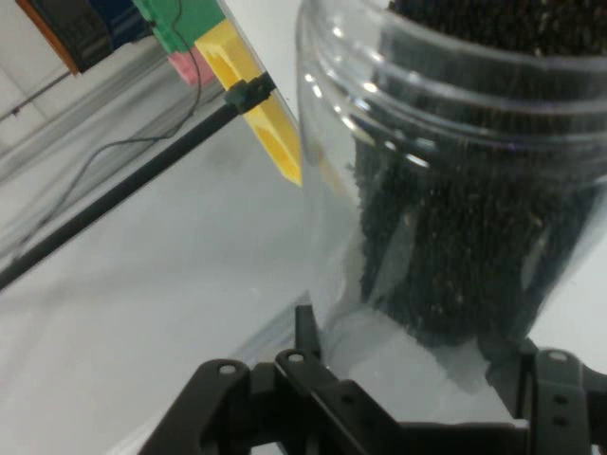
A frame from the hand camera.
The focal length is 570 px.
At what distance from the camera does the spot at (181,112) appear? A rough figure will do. about 2.04m
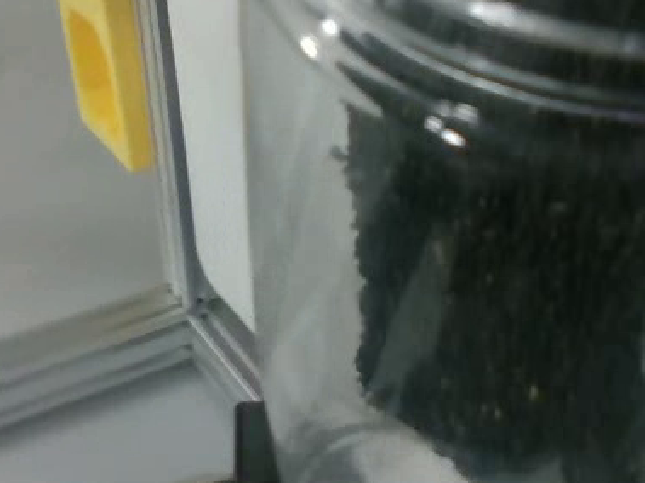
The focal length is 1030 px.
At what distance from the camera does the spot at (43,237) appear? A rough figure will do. about 1.15m
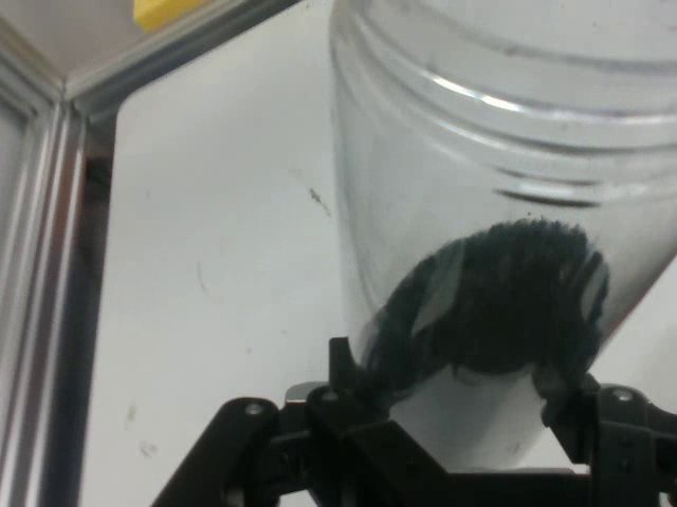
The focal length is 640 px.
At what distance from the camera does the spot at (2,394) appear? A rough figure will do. about 0.57m
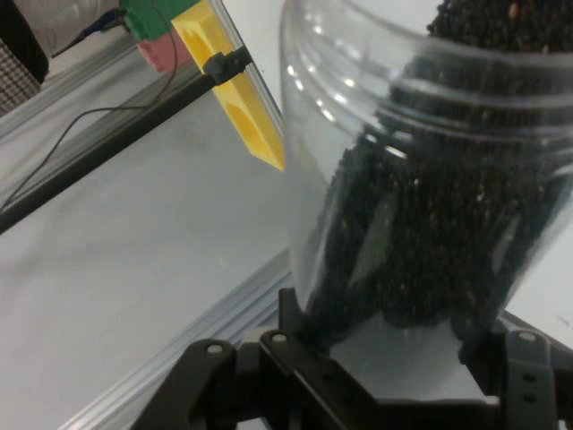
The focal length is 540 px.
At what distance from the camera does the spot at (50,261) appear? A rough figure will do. about 1.38m
